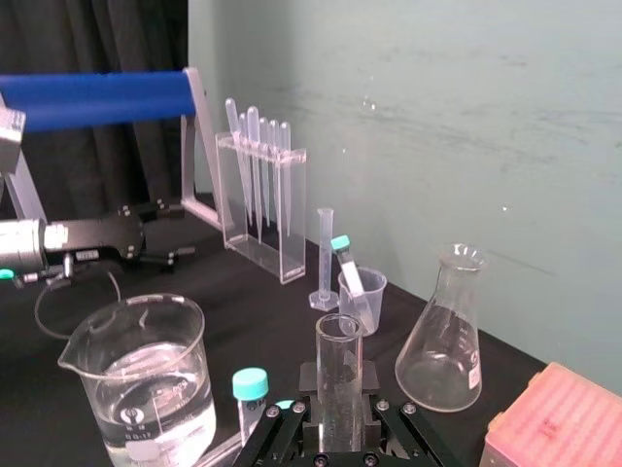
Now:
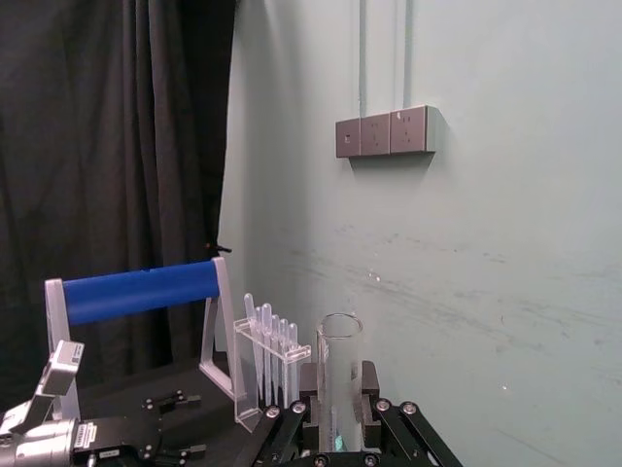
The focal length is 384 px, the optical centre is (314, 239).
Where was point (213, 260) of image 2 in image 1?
[185, 71]
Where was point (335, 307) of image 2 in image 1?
[324, 148]
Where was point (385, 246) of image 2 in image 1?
[383, 66]
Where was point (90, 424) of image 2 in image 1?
[60, 226]
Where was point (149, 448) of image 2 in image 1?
[131, 248]
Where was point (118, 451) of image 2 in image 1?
[97, 253]
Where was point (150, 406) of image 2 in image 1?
[127, 212]
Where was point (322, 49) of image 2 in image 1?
out of view
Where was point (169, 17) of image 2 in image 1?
out of view
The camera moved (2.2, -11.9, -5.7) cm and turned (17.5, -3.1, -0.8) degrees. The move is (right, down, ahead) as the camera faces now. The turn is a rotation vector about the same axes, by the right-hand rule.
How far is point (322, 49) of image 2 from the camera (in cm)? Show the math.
In image 1: out of view, so can't triangulate
Estimated depth: about 99.9 cm
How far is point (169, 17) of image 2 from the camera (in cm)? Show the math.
In image 1: out of view, so can't triangulate
Estimated depth: about 100.0 cm
